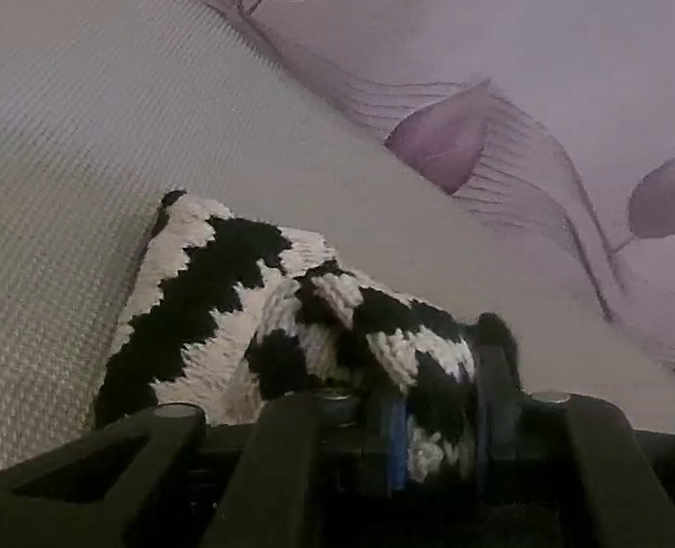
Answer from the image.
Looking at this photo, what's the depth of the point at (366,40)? 384 millimetres
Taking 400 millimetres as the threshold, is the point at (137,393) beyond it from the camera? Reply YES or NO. NO
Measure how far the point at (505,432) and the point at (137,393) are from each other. 119 millimetres
